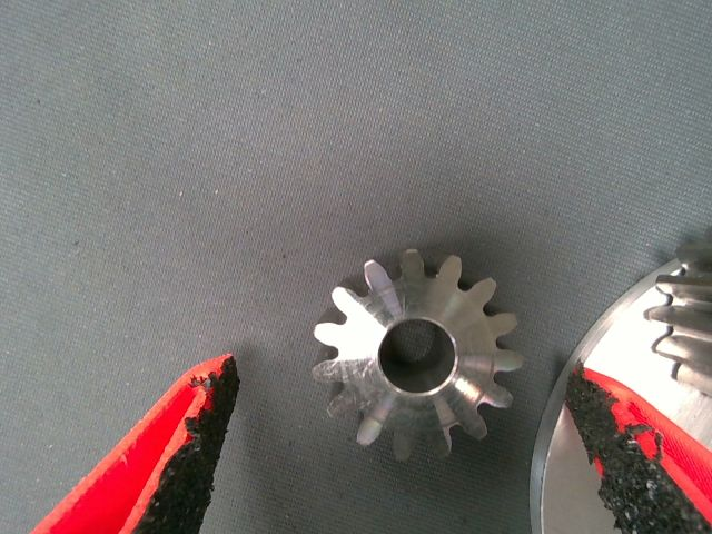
**Question:** What's the z-distance of the spot at pixel (39, 336) from the camera?
a) 16.6 cm
b) 11.1 cm
**Answer:** b) 11.1 cm

**Question:** If you measured straight from the spot at pixel (66, 330) to the lone larger gear at (417, 354) with a ruler, what would you get?
a) 6.2 cm
b) 9.0 cm
**Answer:** b) 9.0 cm

**Question:** Out of the spot at pixel (617, 447) and the spot at pixel (660, 162), which one is the farther away?
a) the spot at pixel (660, 162)
b) the spot at pixel (617, 447)
**Answer:** a) the spot at pixel (660, 162)

**Question:** depth from camera for the lone larger gear at (417, 354)
a) 10.6 cm
b) 16.1 cm
**Answer:** a) 10.6 cm

**Question:** Quick one: depth of the spot at pixel (45, 467)?
a) 11.3 cm
b) 5.9 cm
**Answer:** a) 11.3 cm

